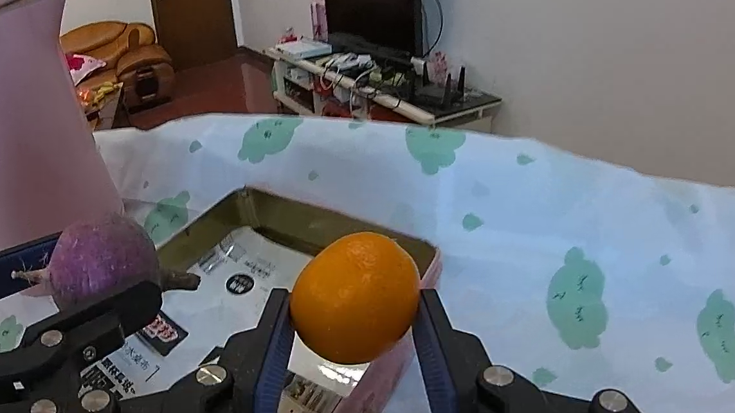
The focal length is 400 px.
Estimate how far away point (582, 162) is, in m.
0.25
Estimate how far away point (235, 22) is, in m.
3.96
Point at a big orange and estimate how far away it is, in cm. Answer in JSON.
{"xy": [354, 296], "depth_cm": 10.1}
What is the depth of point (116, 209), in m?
0.30
